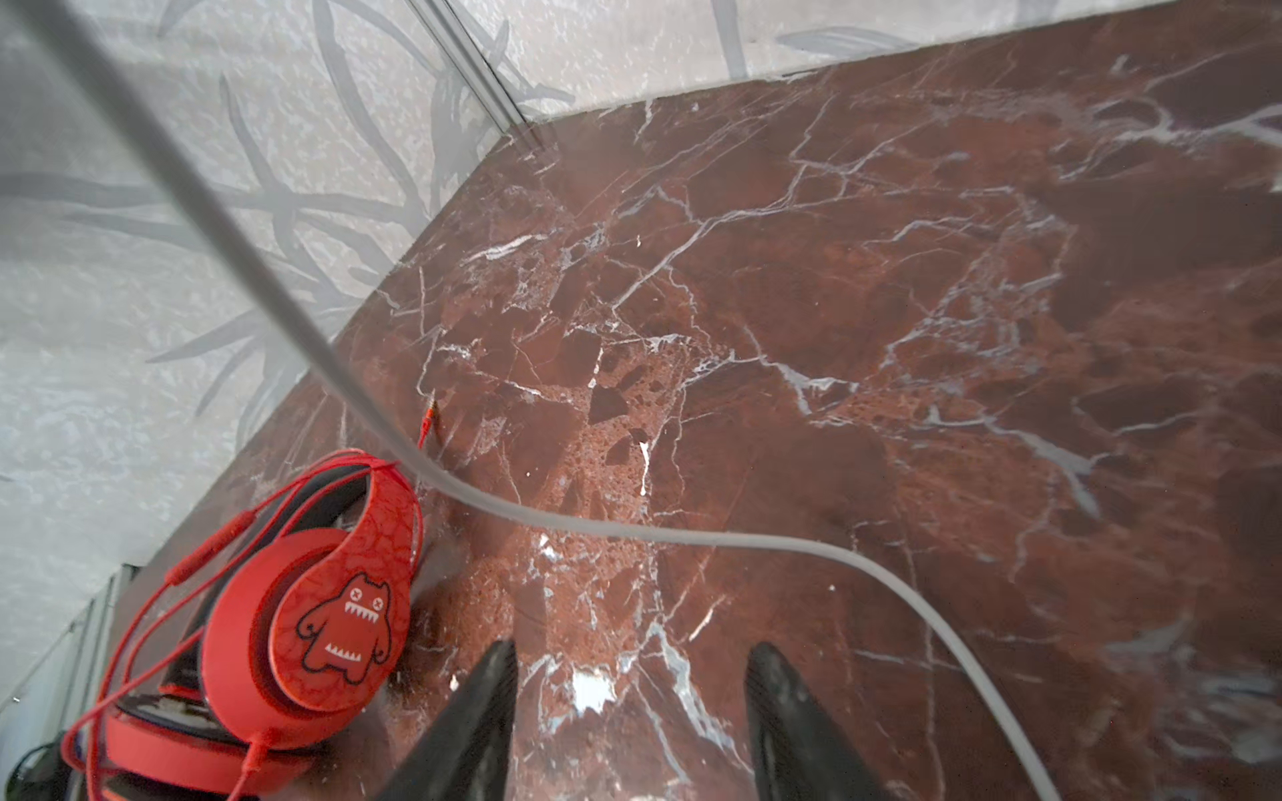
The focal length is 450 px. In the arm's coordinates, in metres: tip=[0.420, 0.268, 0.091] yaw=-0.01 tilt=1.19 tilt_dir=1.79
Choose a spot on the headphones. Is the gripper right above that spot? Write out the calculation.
Headphones: pixel (287, 655)
Going straight down, the gripper lands at: (742, 705)
Offset right in the picture ~ -0.164 m
Offset up in the picture ~ 0.019 m
Picture right, in the arm's axes = (cos(yaw), sin(yaw)) = (cos(-0.01), sin(-0.01)) = (1.000, -0.010)
Picture up, in the arm's axes = (-sin(yaw), cos(yaw)) = (0.010, 1.000)
Move = offset right * picture right + offset up * picture up = -0.164 * (1.000, -0.010) + 0.019 * (0.010, 1.000) = (-0.164, 0.021) m
Target = tip + move = (0.420, 0.268) + (-0.164, 0.021) = (0.256, 0.289) m
Length of the move = sqrt((-0.164)**2 + 0.021**2) = 0.165 m
Lined up (within 0.02 m)? 0.165 >= 0.02, so no
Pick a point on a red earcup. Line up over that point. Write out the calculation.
Red earcup: pixel (184, 760)
Going straight down, the gripper lands at: (742, 705)
Offset right in the picture ~ -0.211 m
Offset up in the picture ~ -0.012 m
Picture right, in the arm's axes = (cos(yaw), sin(yaw)) = (cos(-0.01), sin(-0.01)) = (1.000, -0.010)
Picture up, in the arm's axes = (-sin(yaw), cos(yaw)) = (0.010, 1.000)
Move = offset right * picture right + offset up * picture up = -0.211 * (1.000, -0.010) + (-0.012) * (0.010, 1.000) = (-0.211, -0.010) m
Target = tip + move = (0.420, 0.268) + (-0.211, -0.010) = (0.209, 0.258) m
Length of the move = sqrt((-0.211)**2 + (-0.010)**2) = 0.211 m
Already lined up (within 0.02 m)? 0.211 >= 0.02, so no
